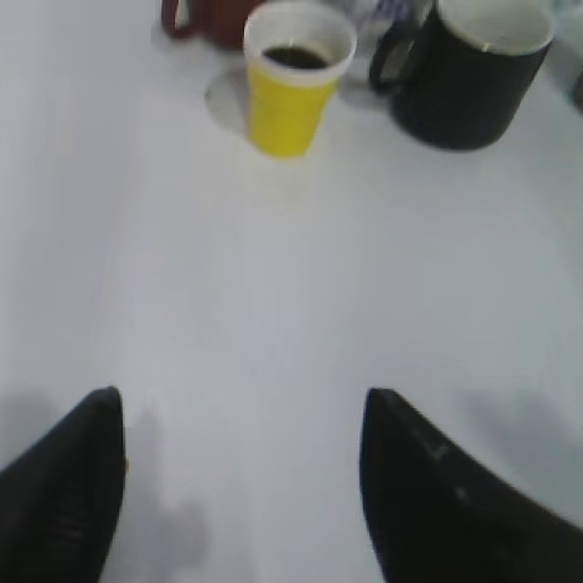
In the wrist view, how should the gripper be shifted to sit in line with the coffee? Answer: 1.6 inches right, 2.6 inches up
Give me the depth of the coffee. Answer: 16.0 inches
